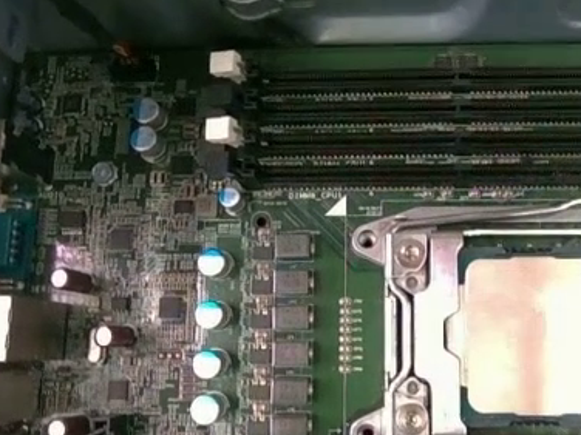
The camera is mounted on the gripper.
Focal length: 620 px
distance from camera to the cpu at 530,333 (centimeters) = 16.1
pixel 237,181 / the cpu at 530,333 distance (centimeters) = 9.4
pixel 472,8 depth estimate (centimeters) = 17.7
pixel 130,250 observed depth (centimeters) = 19.2
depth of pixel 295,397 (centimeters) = 17.0
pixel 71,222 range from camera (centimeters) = 19.6
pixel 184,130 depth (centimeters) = 19.7
